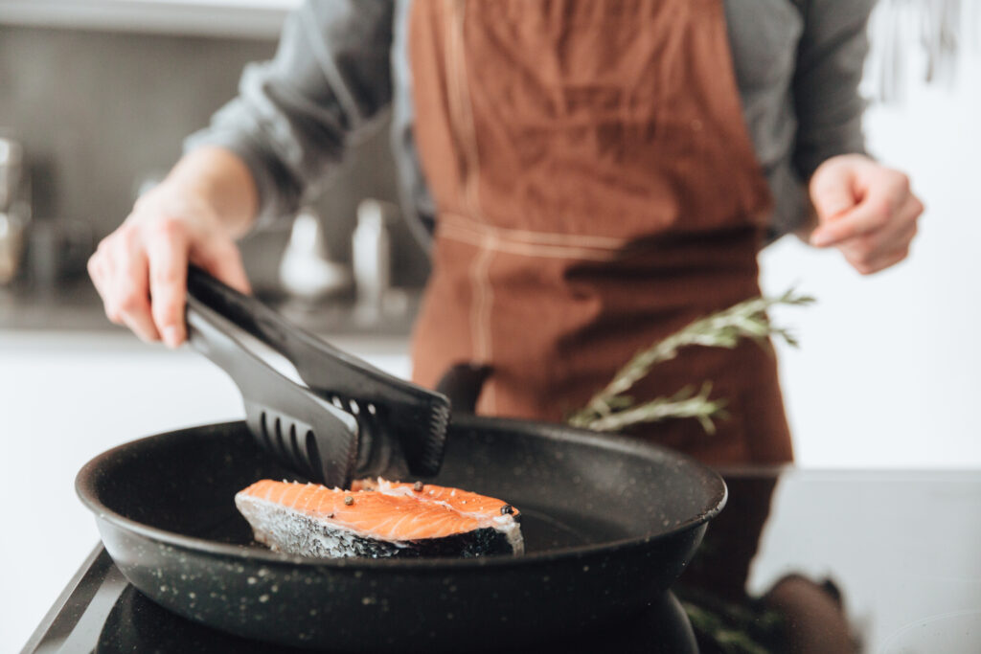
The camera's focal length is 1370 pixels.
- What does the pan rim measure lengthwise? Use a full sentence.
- The estimated length of the pan rim is 250 mm.
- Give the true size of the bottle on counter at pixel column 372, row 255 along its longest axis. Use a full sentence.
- The object referred to as the bottle on counter at pixel column 372, row 255 is roughly 159 mm long.
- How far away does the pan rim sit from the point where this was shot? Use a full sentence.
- The pan rim sits 520 mm from the camera.
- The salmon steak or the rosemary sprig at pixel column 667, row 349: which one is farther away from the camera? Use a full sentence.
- From the camera's viewpoint, the farther of the salmon steak and the rosemary sprig at pixel column 667, row 349 is the rosemary sprig.
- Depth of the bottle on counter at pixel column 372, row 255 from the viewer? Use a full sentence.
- In this image, the depth of the bottle on counter at pixel column 372, row 255 is roughly 1892 mm.
